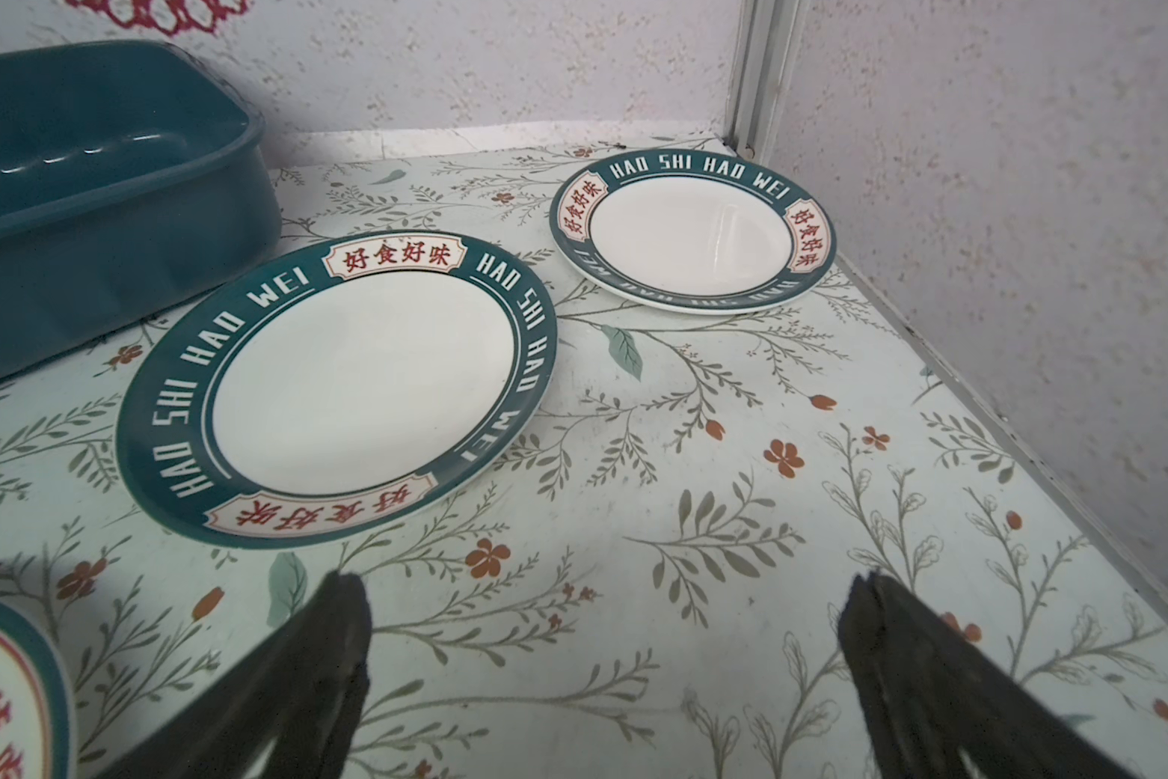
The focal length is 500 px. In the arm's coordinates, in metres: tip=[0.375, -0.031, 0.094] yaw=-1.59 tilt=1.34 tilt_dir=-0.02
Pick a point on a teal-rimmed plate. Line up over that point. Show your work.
Teal-rimmed plate: at (349, 388)
Where the gripper would land: (609, 735)
Error right in the picture: about -0.123 m
Error up in the picture: about 0.124 m
Picture right, in the arm's axes = (cos(yaw), sin(yaw)) = (cos(-1.59), sin(-1.59)) = (-0.019, -1.000)
Picture up, in the arm's axes = (-sin(yaw), cos(yaw)) = (1.000, -0.019)
Move = error right * picture right + error up * picture up = -0.123 * (-0.019, -1.000) + 0.124 * (1.000, -0.019) = (0.126, 0.121) m
New position = tip + move = (0.375, -0.031) + (0.126, 0.121) = (0.501, 0.090) m
Distance to move = sqrt(0.126^2 + 0.121^2) = 0.175 m
Already lined up (within 0.02 m)? 0.175 >= 0.02, so no
